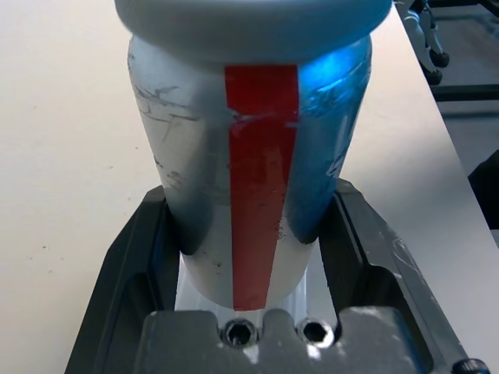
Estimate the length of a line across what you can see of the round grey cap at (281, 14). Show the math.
Real span: about 5.2 cm
Edges: (119, 14), (386, 14)
Apparent span = 386 - 119 = 267 px
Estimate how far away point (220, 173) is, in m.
0.085
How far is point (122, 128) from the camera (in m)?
0.331
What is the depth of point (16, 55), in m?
0.444
